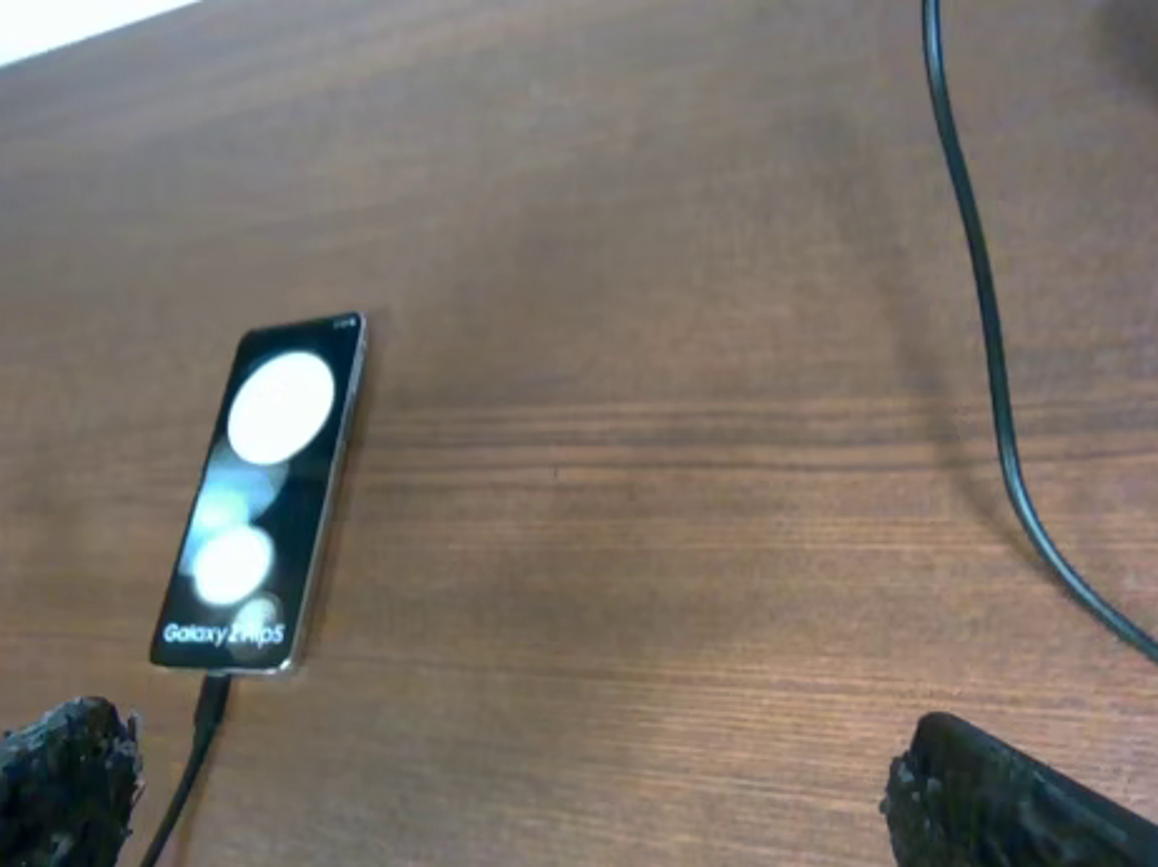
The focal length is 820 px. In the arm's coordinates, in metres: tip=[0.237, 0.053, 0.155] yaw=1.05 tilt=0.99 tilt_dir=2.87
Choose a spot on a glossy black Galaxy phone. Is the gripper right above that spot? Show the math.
Glossy black Galaxy phone: at (266, 504)
Spot straight below the gripper: (727, 843)
Gap right in the picture: about -0.177 m
Gap up in the picture: about 0.131 m
Picture right, in the arm's axes = (cos(yaw), sin(yaw)) = (cos(1.05), sin(1.05)) = (0.498, 0.867)
Picture up, in the arm's axes = (-sin(yaw), cos(yaw)) = (-0.867, 0.498)
Move = gap right * picture right + gap up * picture up = -0.177 * (0.498, 0.867) + 0.131 * (-0.867, 0.498) = (-0.202, -0.088) m
New position = tip + move = (0.237, 0.053) + (-0.202, -0.088) = (0.035, -0.035) m
Distance to move = sqrt((-0.202)^2 + (-0.088)^2) = 0.220 m
Lined up (within 0.02 m)? 0.220 >= 0.02, so no
